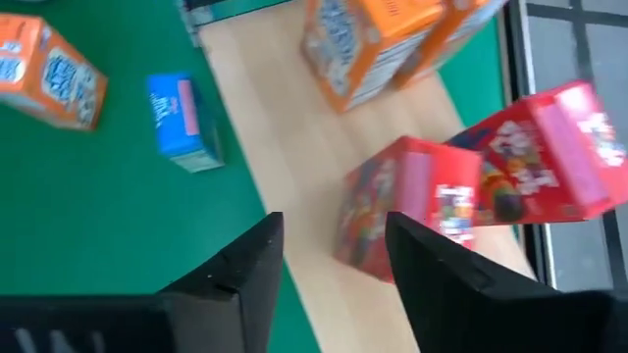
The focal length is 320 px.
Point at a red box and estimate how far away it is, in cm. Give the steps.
Location: (554, 168)
Endpoints: (521, 100), (560, 221)
Apparent span = sqrt((560 - 521)^2 + (221 - 100)^2) = 127 px
Actual span: about 7.1 cm
Depth = focal length * actual span / apparent span = 320 * 7.1 / 127 = 17.9 cm
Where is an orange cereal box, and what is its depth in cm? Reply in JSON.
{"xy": [467, 15], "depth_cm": 19.2}
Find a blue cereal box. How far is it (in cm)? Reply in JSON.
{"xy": [183, 122], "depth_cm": 29.0}
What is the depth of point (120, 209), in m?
0.387
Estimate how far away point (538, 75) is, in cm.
148.4
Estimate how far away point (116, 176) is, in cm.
39.4
